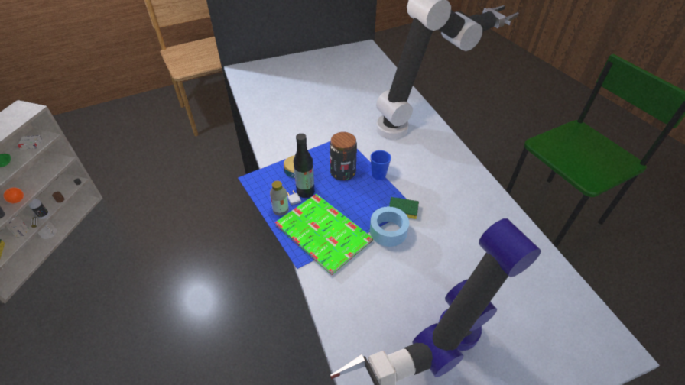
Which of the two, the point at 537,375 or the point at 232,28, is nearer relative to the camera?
the point at 537,375

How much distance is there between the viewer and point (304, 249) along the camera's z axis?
1.213 metres

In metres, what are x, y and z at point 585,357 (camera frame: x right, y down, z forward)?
(0.587, 0.398, 1.015)

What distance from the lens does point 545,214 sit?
8.023ft

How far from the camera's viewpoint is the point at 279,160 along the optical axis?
4.867 ft

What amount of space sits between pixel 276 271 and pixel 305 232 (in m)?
0.996

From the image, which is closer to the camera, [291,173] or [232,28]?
[291,173]

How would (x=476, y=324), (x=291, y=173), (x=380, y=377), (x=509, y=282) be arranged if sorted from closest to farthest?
1. (x=380, y=377)
2. (x=476, y=324)
3. (x=509, y=282)
4. (x=291, y=173)

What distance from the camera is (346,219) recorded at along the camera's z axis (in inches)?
50.41

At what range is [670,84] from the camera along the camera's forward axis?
184.6 cm

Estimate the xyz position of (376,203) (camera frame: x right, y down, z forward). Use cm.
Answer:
(10.9, 3.5, 134.5)

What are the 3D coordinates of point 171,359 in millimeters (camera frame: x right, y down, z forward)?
(-755, 738, 1858)

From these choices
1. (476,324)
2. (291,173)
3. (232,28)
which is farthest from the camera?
(232,28)

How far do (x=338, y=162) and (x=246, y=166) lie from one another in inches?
45.43

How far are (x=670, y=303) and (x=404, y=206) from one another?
1.678 metres

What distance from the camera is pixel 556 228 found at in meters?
2.373

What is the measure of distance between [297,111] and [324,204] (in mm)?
527

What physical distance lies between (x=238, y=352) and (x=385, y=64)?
4.805 feet

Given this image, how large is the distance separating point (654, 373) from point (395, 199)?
150.1 centimetres

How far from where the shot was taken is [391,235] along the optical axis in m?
1.198

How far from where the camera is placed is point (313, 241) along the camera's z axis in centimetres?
122.3

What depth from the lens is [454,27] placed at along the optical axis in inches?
53.74
